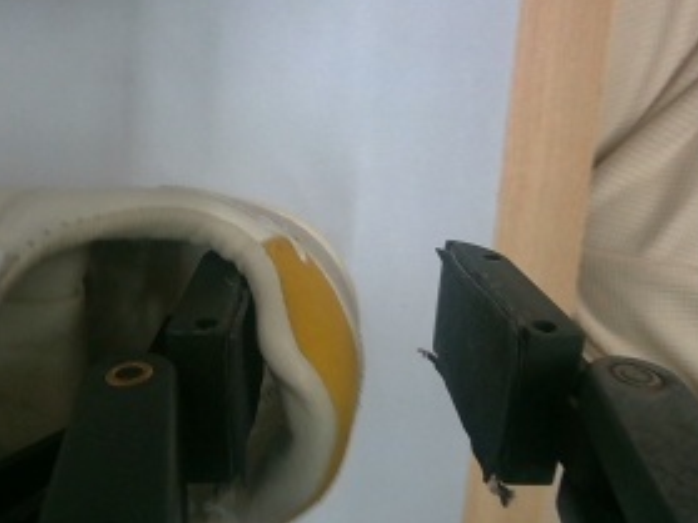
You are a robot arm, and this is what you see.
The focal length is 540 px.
is the spot at pixel 183,151 further away than 21 cm from cam -> No
Tell me how far it is between the spot at pixel 21,521 and the spot at pixel 183,151. In centimetres, please. -> ~9.4 cm
Depth estimate for the spot at pixel 41,231, please. In centimetres, please. -> ~6.8 cm
